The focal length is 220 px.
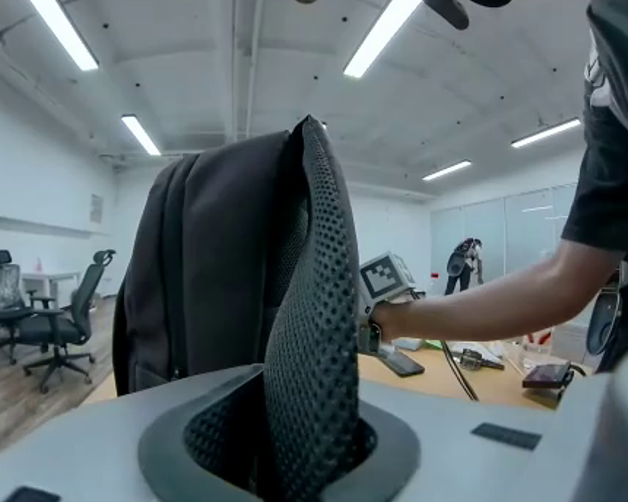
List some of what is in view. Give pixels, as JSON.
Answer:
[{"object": "black mesh shoulder strap", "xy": [313, 321]}]

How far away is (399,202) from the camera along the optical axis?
5.97 metres

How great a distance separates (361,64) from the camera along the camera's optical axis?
1.78 meters

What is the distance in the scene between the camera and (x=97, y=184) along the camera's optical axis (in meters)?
3.01

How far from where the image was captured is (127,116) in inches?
77.28

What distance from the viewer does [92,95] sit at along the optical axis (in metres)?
1.80

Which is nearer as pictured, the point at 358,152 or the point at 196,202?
the point at 196,202

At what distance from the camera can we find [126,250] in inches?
147.01

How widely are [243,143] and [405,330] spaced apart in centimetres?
32.5

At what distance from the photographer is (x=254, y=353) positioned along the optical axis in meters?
0.15

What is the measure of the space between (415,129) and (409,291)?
5.14 meters

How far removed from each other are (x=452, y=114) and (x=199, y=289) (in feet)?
17.03

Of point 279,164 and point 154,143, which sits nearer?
point 279,164

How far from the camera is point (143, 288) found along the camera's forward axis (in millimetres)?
145

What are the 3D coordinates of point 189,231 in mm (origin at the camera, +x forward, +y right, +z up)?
(141, -88, 15)

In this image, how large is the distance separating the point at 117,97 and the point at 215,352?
13.437ft

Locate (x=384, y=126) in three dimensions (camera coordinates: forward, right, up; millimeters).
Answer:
(4229, 1512, 2532)

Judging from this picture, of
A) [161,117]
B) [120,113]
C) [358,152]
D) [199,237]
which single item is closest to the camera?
[199,237]
